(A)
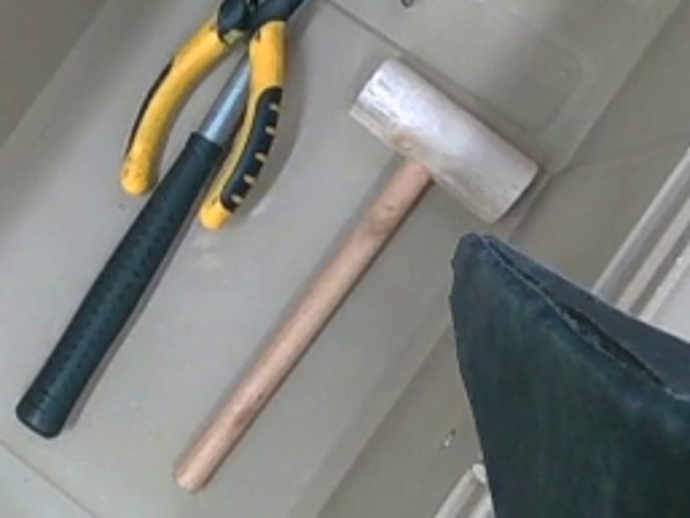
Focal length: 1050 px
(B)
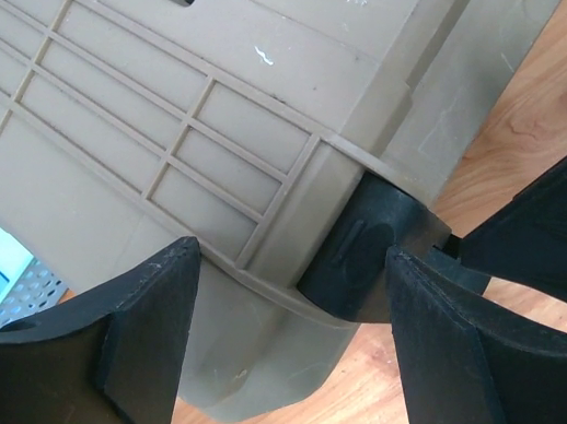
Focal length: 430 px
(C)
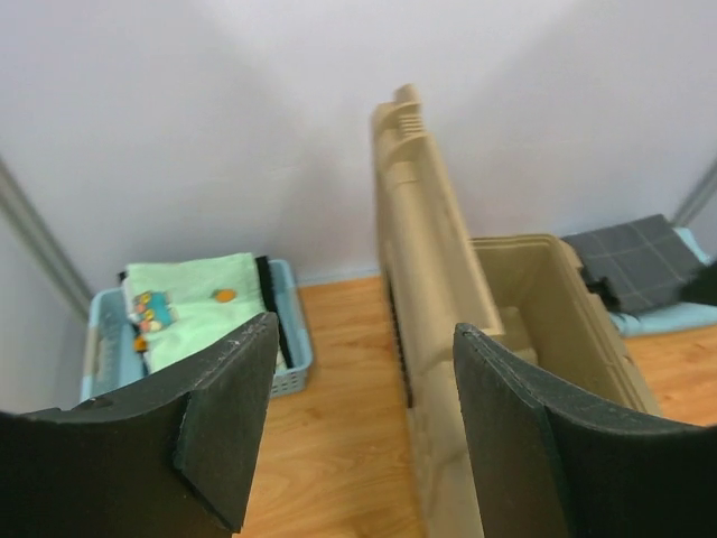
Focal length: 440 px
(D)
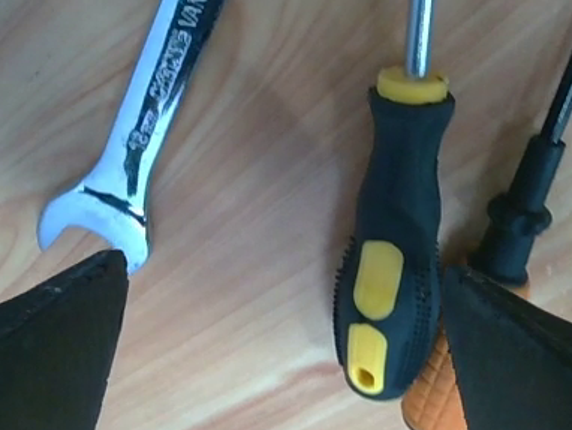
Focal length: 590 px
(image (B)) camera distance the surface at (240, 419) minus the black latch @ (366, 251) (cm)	3
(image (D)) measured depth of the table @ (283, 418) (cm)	23
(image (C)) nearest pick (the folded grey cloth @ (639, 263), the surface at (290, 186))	surface at (290, 186)
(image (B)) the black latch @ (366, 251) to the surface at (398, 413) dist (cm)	24
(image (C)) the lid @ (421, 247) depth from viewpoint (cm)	33
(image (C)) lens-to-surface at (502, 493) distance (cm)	9
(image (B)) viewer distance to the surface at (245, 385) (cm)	17
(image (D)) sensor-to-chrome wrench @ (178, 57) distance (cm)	14
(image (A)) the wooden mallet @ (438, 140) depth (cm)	41
